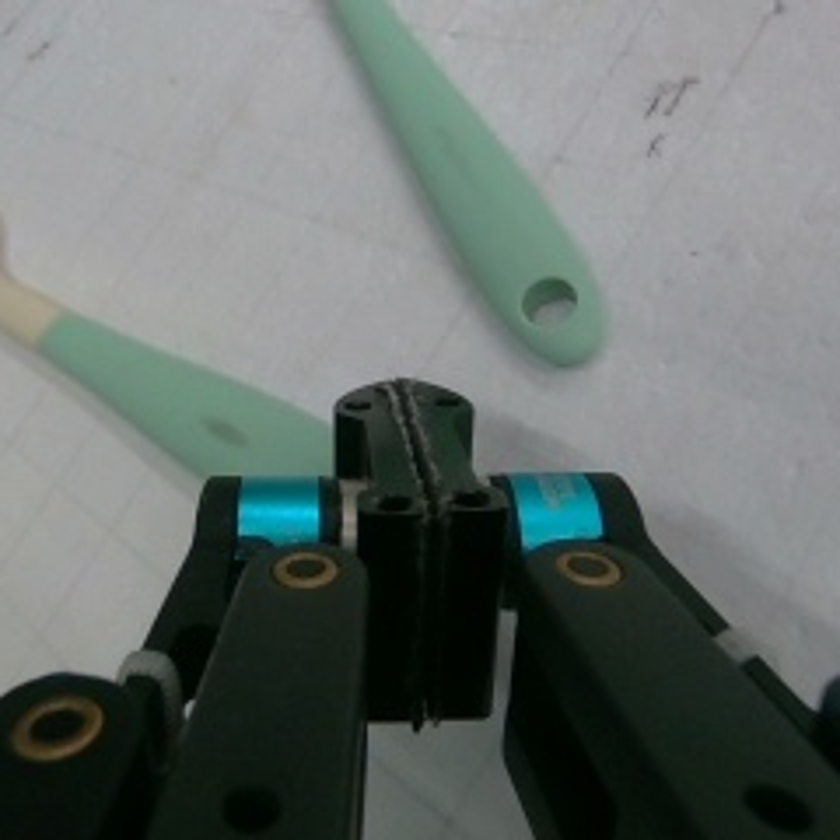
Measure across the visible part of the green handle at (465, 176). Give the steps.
True span ≈ 1.5 cm
Edges: (431, 201), (503, 151)
Span in the image = √((503 − 431)² + (201 − 151)²) = 88 px
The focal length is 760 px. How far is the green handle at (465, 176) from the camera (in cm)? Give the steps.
Depth = focal length × true span / span in the image = 760 × 1.5 / 88 = 13.0 cm
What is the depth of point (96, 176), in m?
0.190
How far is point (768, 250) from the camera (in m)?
0.106
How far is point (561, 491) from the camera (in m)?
0.079
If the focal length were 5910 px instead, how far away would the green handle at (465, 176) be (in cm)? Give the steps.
Depth = focal length × true span / span in the image = 5910 × 1.5 / 88 = 100.7 cm
